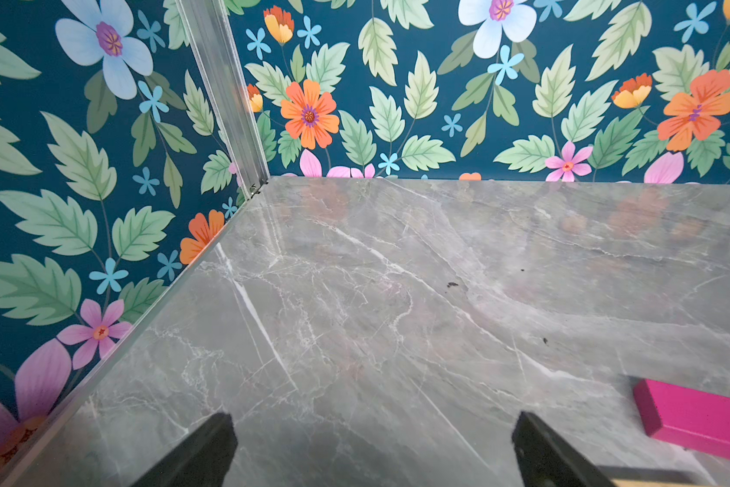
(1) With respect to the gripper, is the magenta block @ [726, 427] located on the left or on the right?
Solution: To bring the tool in line with the magenta block @ [726, 427], nudge it right.
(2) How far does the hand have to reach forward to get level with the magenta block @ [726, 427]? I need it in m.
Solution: Along the gripper's pointing direction, the magenta block @ [726, 427] lies ahead of the fingertips by 0.040 m.
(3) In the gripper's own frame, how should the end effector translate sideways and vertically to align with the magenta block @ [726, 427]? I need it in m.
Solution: To line the gripper up with the magenta block @ [726, 427] in its own frame, it should move 0.187 m right and 0.058 m down.
